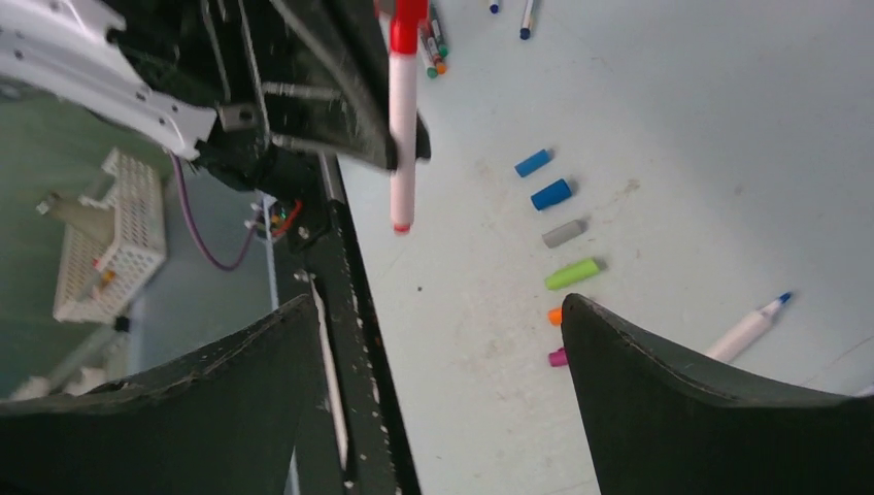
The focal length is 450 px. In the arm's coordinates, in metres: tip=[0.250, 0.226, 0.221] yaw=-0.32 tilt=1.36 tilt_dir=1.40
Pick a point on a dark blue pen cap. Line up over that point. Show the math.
Dark blue pen cap: pixel (553, 193)
Where the gripper would land: (611, 378)
Offset right in the image ≈ -0.020 m
Offset up in the image ≈ 0.148 m
Image right, in the arm's axes = (cos(yaw), sin(yaw)) = (cos(-0.32), sin(-0.32)) = (0.949, -0.315)
Image up, in the arm's axes = (-sin(yaw), cos(yaw)) = (0.315, 0.949)
Move = offset right × image right + offset up × image up = -0.020 × (0.949, -0.315) + 0.148 × (0.315, 0.949) = (0.028, 0.147) m
New position = tip + move = (0.250, 0.226) + (0.028, 0.147) = (0.278, 0.373) m
Distance to move = √(0.028² + 0.147²) = 0.150 m
Lined up before moving (within 0.02 m)? 0.150 ≥ 0.02, so no
